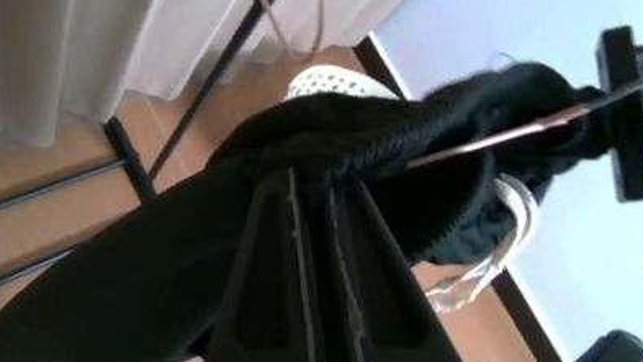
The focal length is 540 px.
[request] Is the gap between the camera and the spot at [336, 4] smaller than 0.8 m?
1) Yes 2) No
[reply] 2)
[request] Can you tell how far the spot at [594, 230] is from the camera?
1) 1.55 m 2) 0.15 m 3) 0.71 m 4) 0.33 m
[reply] 1)
[request] Determine the distance from the spot at [594, 230] to the spot at [516, 31].
1) 1.29 m 2) 0.59 m
[reply] 2)
[request] The spot at [601, 321] from the spot at [159, 99], distance?
1) 2.13 m 2) 1.44 m
[reply] 2)
[request] What's the camera depth reading for the spot at [54, 59]?
1) 0.48 m 2) 0.98 m
[reply] 2)
